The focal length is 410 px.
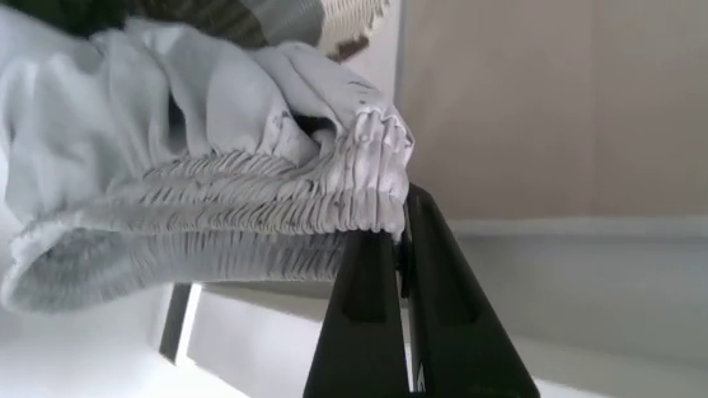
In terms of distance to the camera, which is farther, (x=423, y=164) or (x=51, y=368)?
(x=423, y=164)

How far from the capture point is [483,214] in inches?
40.01

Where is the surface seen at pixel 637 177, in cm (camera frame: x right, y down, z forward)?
(57.5, -4.4, 81.7)

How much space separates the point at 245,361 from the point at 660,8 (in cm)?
105.3

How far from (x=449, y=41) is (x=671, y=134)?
61.3 centimetres

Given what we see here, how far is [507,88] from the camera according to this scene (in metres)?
1.034

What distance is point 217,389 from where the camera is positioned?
863 mm

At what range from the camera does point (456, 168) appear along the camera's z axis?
1087 millimetres

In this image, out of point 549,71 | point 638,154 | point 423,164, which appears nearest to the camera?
point 638,154

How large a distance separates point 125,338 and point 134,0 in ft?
2.033

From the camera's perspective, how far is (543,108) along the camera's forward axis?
3.176 feet

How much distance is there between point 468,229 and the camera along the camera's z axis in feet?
3.374

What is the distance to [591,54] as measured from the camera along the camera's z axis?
91.9 centimetres

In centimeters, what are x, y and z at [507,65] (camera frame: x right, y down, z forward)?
(39.4, -34.2, 104.5)

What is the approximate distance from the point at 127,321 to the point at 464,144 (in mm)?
872

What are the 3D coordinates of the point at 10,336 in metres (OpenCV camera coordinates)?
(-0.559, 0.224, 0.660)

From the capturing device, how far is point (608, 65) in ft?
2.928

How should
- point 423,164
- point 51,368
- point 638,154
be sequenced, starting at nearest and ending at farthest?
point 51,368, point 638,154, point 423,164

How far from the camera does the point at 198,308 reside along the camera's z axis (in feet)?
2.424

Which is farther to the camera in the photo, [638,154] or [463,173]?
[463,173]

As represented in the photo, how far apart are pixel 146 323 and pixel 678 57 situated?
117.6 centimetres

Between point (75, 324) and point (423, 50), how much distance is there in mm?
1093
